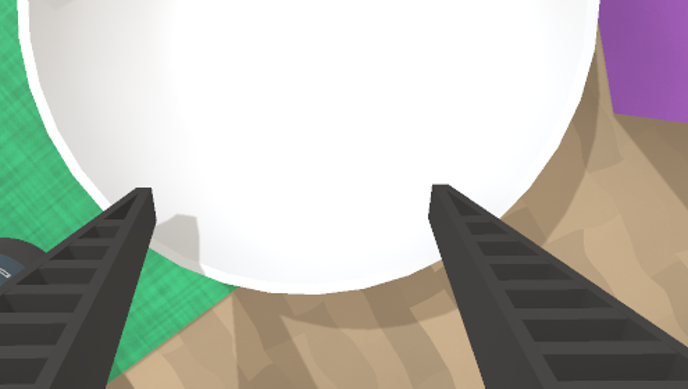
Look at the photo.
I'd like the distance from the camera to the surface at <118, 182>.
~153mm
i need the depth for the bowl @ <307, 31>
~175mm
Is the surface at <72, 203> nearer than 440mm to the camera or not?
yes
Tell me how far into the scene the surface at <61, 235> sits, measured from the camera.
~189mm
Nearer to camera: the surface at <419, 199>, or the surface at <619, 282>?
the surface at <419, 199>
